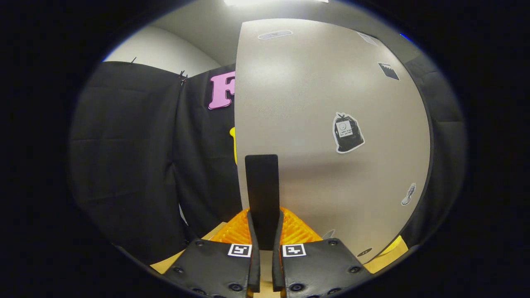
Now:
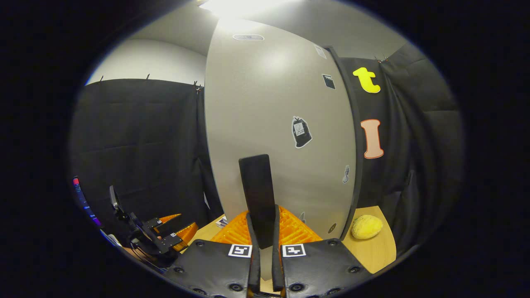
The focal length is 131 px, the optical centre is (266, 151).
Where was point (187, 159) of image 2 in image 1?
[158, 162]
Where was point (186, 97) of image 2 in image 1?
[168, 87]
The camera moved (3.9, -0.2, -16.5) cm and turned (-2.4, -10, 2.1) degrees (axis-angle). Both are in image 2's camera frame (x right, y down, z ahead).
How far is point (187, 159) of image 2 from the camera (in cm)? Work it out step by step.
Match in image 1: (158, 162)
Lens distortion: too large to triangulate
Depth by eye ≈ 119.4 cm
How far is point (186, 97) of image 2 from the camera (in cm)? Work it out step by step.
Match in image 1: (168, 87)
Lens distortion: too large to triangulate
Depth by eye ≈ 111.8 cm
